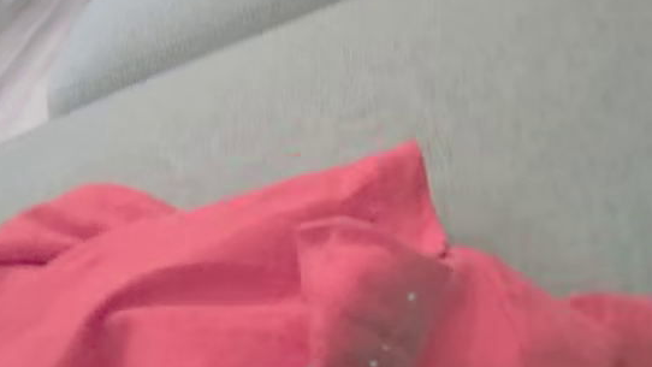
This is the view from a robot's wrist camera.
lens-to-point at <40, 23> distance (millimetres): 2554
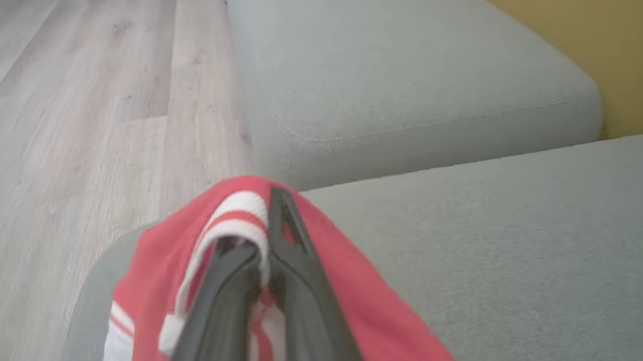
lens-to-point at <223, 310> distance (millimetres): 68
